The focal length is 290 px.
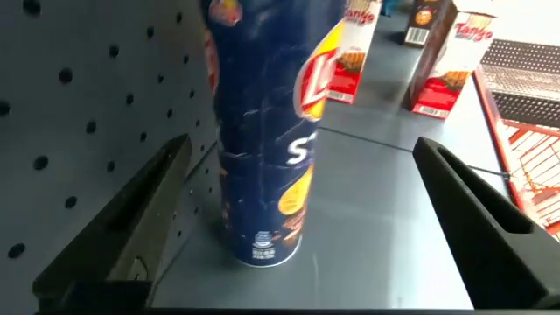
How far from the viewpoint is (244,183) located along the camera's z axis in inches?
5.85

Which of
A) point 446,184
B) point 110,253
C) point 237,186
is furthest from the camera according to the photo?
point 237,186

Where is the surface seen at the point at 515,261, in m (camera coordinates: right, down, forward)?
(0.058, 0.024, 0.069)

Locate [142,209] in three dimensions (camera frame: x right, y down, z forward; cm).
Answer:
(-3.9, 1.4, 8.1)

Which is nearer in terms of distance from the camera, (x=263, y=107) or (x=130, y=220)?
(x=130, y=220)

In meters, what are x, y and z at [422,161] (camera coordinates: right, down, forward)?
(0.058, 0.000, 0.117)

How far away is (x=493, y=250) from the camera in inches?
3.01

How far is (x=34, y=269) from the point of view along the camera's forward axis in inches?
4.36

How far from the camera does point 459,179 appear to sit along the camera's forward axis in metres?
0.09

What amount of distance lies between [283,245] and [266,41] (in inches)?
5.16

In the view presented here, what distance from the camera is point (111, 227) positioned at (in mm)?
76

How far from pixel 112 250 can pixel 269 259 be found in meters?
0.14

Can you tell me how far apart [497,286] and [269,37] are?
102mm

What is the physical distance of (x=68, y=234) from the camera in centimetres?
11.9

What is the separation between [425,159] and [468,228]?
0.03m

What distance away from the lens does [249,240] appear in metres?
0.18

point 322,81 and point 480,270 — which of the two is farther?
point 322,81

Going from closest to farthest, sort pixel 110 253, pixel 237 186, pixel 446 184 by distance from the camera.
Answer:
pixel 110 253
pixel 446 184
pixel 237 186

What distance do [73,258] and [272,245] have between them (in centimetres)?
13.0

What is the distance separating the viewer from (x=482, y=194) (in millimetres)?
89

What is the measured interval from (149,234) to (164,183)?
1.8cm

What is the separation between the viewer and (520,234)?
0.07m
